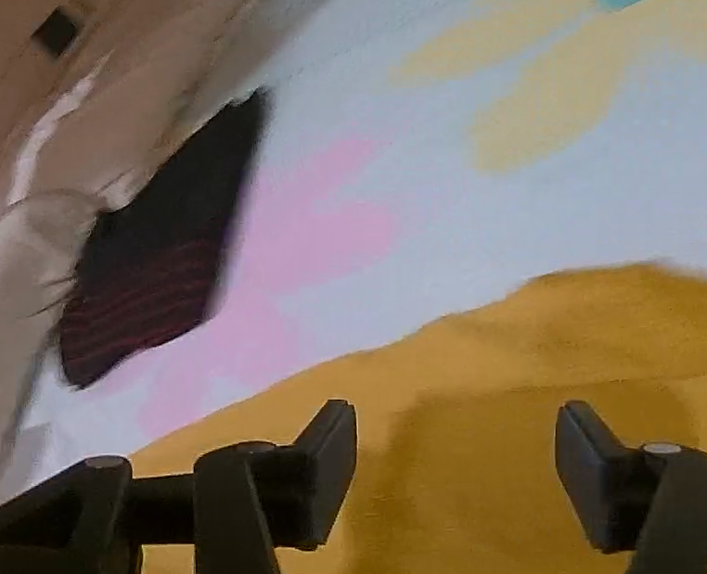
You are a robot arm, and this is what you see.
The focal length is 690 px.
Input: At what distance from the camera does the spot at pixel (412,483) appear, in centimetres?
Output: 26.5
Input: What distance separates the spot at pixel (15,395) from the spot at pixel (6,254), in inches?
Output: 5.5
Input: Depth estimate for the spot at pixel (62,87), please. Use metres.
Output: 0.907
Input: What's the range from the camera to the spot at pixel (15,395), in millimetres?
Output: 593
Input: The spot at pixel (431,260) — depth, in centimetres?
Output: 34.4
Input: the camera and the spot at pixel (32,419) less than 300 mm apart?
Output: No.
